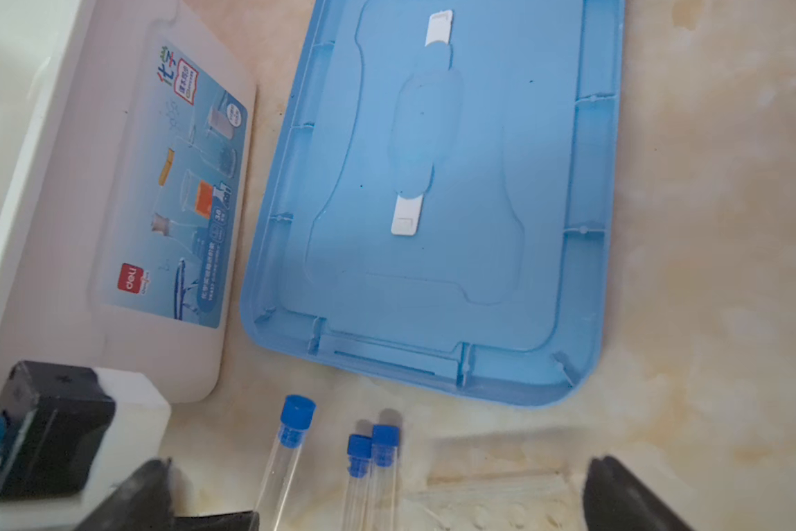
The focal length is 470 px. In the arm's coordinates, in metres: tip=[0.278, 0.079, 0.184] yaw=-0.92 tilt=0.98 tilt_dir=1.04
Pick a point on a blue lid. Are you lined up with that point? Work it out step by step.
Blue lid: at (432, 247)
Spot straight below the gripper: (543, 454)
Error right in the picture ≈ -0.051 m
Error up in the picture ≈ 0.110 m
Picture right, in the arm's axes = (cos(yaw), sin(yaw)) = (cos(-0.92), sin(-0.92)) = (0.606, -0.796)
Picture up, in the arm's axes = (-sin(yaw), cos(yaw)) = (0.796, 0.606)
Move = error right × picture right + error up × picture up = -0.051 × (0.606, -0.796) + 0.110 × (0.796, 0.606) = (0.057, 0.107) m
New position = tip + move = (0.278, 0.079) + (0.057, 0.107) = (0.335, 0.186) m
Length of the move = √(0.057² + 0.107²) = 0.121 m
Lined up (within 0.02 m)? 0.121 ≥ 0.02, so no
